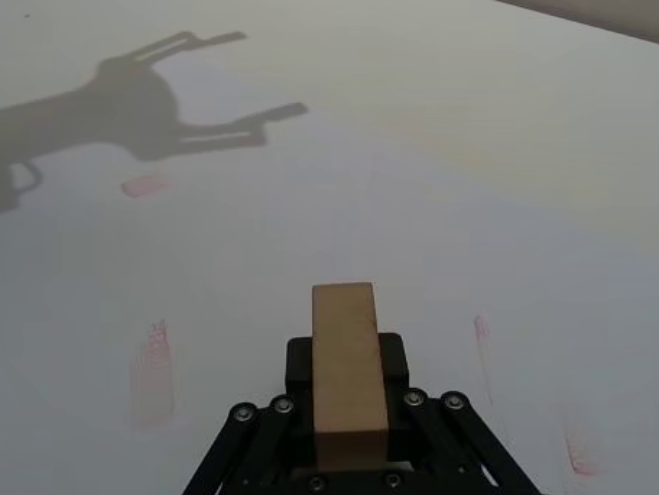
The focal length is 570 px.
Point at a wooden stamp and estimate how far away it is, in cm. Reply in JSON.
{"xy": [346, 332], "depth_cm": 15.4}
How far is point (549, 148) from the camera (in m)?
0.268
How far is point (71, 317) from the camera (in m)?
0.195
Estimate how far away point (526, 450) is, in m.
0.163
